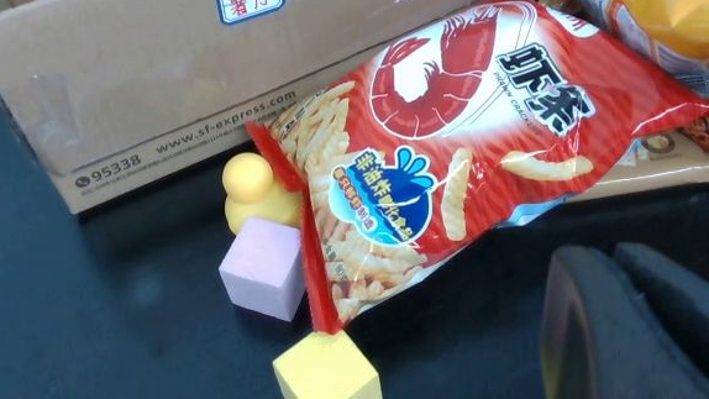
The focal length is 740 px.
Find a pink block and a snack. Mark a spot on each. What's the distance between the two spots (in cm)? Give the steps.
Pink block: at (260, 269), depth ~ 38.9 cm
Snack: at (499, 109), depth ~ 37.2 cm
Offset in the image plane ~ 14.7 cm
Depth offset = 38.9 - 37.2 = 1.7 cm
Straight-line distance = sqrt(offset in the image plane**2 + depth offset**2) = sqrt(14.7**2 + 1.7**2) = 14.8 cm
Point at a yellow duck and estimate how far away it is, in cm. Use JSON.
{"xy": [255, 194], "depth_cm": 43.1}
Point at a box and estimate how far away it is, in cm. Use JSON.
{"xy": [122, 72], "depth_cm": 41.1}
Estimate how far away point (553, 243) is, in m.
0.417
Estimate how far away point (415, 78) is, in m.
0.393
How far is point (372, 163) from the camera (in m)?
0.374
